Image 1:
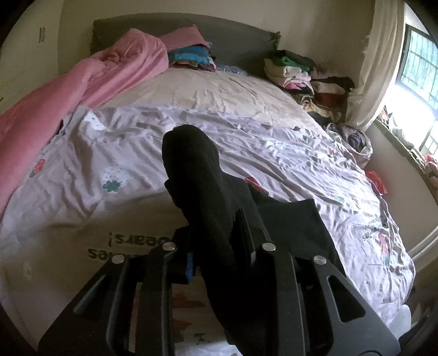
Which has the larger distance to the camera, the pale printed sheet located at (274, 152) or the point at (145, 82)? The point at (145, 82).
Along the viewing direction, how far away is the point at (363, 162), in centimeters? 113 centimetres.
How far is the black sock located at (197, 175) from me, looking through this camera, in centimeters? 11 centimetres.
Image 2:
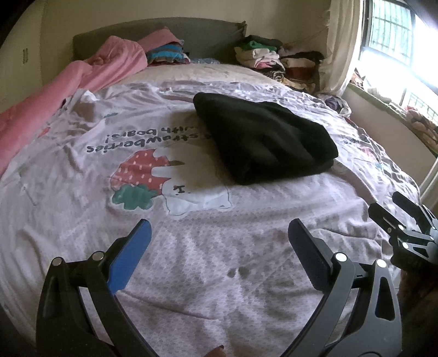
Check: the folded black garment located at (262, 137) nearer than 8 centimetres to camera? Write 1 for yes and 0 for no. 0
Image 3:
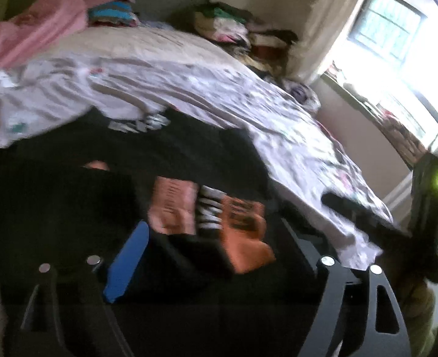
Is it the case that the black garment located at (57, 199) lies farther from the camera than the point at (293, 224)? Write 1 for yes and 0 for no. 0
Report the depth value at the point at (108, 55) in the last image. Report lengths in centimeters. 48 centimetres.
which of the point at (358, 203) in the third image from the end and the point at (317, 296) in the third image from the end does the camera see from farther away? The point at (358, 203) in the third image from the end.
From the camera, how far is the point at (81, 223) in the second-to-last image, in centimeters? 14 centimetres.
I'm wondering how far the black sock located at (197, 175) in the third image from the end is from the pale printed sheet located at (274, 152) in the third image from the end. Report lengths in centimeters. 41 centimetres.
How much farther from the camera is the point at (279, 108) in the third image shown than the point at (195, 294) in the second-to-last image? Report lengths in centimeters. 48 centimetres.
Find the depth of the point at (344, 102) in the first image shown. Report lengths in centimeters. 139 centimetres.
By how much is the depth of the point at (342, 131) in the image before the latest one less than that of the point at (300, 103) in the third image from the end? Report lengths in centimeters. 90 centimetres.
